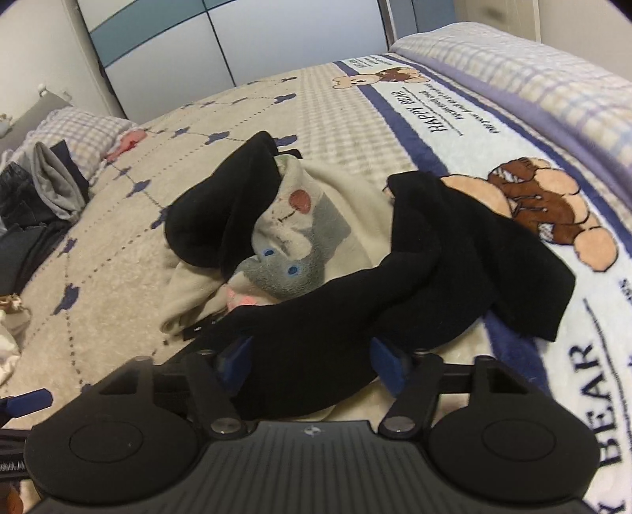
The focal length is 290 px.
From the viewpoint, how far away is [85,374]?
0.221m

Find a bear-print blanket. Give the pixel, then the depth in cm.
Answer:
[493,165], 27.1 cm

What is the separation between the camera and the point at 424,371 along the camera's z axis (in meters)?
0.081

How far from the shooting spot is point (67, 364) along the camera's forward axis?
9.18 inches

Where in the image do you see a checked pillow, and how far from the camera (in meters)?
(78, 131), 0.689 meters

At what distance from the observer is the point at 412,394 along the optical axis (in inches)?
2.70

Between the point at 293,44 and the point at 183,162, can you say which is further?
the point at 293,44

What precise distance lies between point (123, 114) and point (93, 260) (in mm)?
1661

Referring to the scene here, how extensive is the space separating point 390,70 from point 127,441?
0.863 meters

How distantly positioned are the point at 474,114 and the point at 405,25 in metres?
3.140

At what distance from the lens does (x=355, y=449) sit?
0.050 metres

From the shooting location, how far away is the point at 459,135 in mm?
335

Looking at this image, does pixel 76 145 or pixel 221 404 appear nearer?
pixel 221 404

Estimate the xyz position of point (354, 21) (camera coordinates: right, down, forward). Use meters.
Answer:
(0.220, -1.269, 1.097)

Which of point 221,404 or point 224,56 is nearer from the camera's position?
point 221,404

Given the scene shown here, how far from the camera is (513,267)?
0.166 m

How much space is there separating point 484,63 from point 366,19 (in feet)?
3.523

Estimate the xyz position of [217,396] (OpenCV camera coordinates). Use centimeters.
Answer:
(-2.4, 3.3, 6.8)

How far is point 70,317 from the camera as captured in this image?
28.7 centimetres
